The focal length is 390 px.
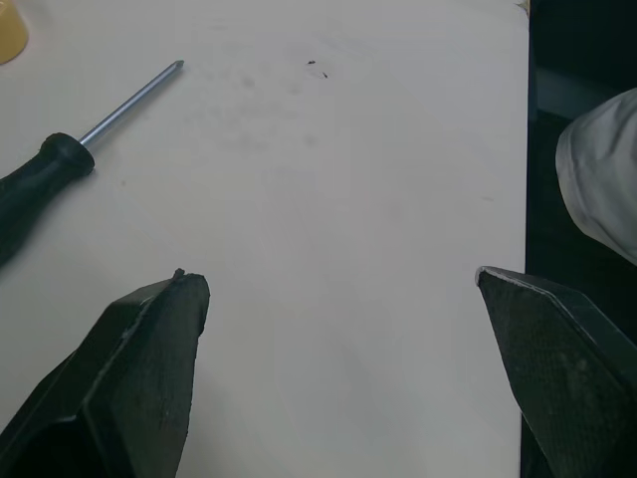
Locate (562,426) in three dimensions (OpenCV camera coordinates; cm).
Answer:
(4.2, 3.2, 6.6)

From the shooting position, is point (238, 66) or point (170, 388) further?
point (238, 66)

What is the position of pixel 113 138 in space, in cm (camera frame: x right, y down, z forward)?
(-9.1, -4.6, 17.5)

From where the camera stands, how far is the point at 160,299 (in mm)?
74

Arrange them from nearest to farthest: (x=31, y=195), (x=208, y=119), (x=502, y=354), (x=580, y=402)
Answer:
1. (x=580, y=402)
2. (x=502, y=354)
3. (x=31, y=195)
4. (x=208, y=119)

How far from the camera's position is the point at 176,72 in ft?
0.643

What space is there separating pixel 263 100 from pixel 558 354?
0.576ft

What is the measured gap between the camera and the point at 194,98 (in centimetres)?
19.2

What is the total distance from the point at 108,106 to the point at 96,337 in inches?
6.08

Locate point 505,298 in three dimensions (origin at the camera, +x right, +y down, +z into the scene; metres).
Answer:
(0.043, 0.013, 0.088)

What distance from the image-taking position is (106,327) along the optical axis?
65 mm

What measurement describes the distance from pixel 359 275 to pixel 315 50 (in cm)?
13.6

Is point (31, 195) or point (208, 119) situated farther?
point (208, 119)

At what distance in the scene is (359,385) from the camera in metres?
0.139

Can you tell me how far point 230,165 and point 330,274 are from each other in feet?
0.228

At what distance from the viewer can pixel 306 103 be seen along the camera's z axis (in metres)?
0.203

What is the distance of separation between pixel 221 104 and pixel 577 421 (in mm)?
187

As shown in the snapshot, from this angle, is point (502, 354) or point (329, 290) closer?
point (502, 354)

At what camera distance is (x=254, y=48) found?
21.2cm

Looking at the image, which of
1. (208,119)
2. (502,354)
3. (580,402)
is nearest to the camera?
(580,402)

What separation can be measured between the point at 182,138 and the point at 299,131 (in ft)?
0.182

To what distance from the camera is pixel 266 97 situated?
0.201 meters

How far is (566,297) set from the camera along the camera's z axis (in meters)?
0.071
